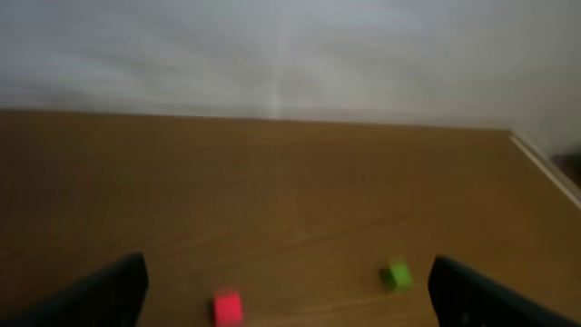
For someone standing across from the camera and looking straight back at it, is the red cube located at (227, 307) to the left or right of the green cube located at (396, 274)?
right
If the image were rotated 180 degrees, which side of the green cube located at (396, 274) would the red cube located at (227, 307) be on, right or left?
right
